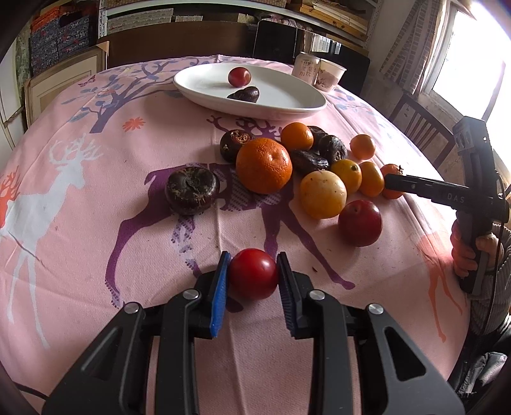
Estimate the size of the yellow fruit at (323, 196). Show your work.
Real size ≈ 4.0 cm
Endpoints: (316, 171), (330, 218)
Size in pixels = sqrt((330 - 316)^2 + (218 - 171)^2) = 49 px
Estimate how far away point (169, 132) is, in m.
0.20
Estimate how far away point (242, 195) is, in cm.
16.5
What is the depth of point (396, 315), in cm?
11.4
